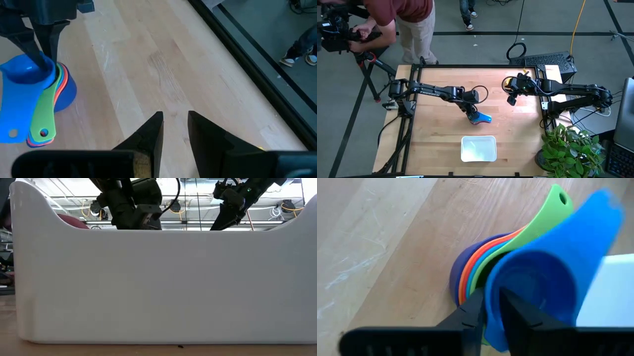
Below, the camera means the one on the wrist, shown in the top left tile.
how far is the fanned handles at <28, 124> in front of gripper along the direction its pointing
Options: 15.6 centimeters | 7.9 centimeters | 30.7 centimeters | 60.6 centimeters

7.9 centimeters

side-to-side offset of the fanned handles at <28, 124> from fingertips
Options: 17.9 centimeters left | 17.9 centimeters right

17.9 centimeters left

